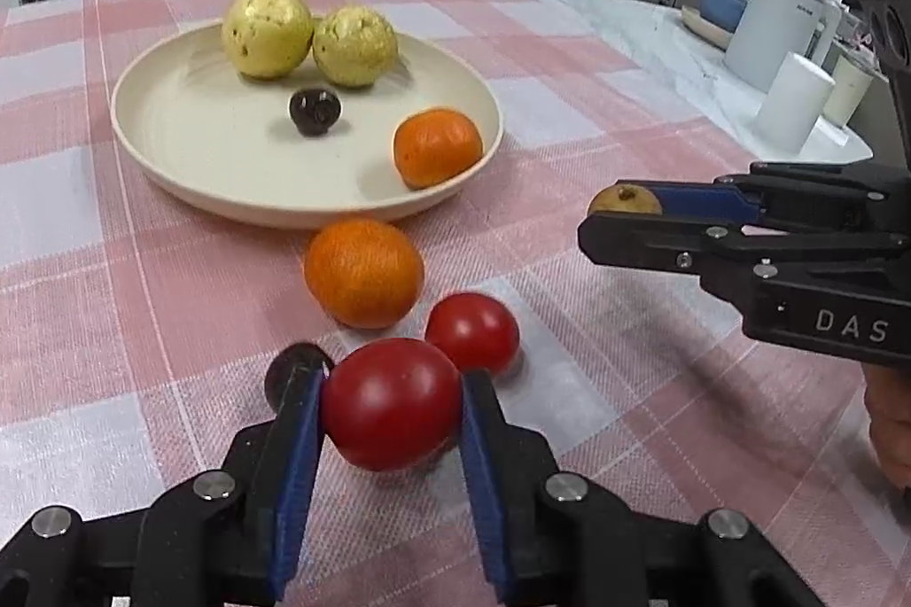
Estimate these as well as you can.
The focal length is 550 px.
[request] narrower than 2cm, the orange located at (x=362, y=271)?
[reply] No.
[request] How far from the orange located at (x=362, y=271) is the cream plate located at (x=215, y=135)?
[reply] 13.3cm.
